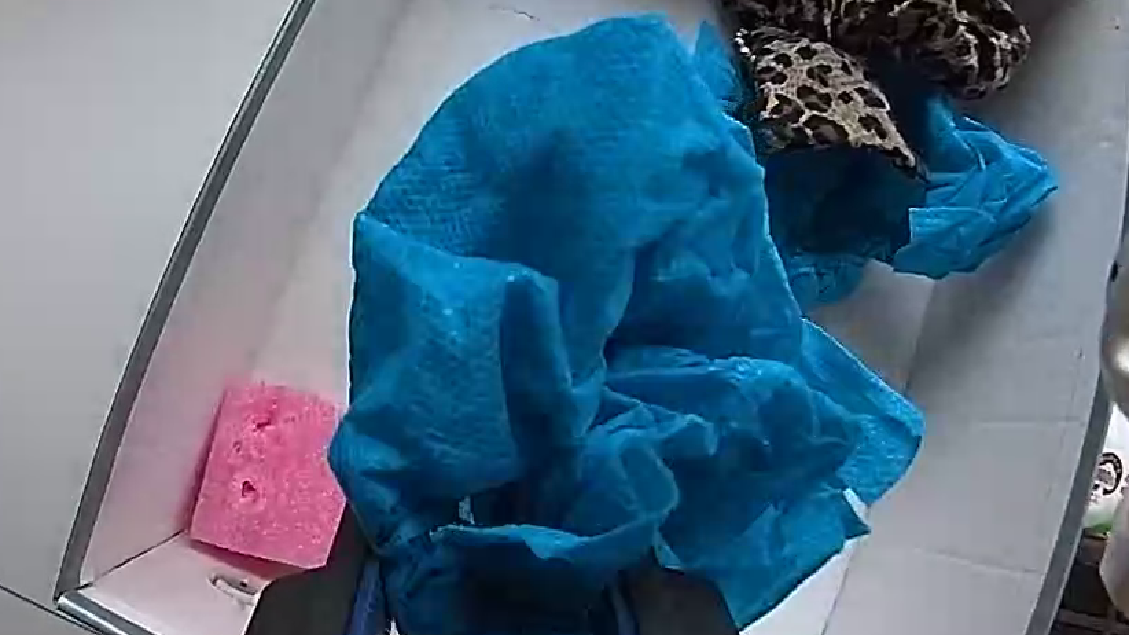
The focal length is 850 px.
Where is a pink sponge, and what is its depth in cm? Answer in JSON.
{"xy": [263, 476], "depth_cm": 20.9}
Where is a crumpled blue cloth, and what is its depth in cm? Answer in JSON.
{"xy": [592, 349], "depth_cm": 9.0}
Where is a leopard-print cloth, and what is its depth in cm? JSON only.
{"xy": [863, 19], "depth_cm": 20.8}
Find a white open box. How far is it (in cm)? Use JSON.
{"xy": [287, 74], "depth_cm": 16.0}
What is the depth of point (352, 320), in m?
0.10
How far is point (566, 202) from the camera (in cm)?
8.9
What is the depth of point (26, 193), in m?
0.79
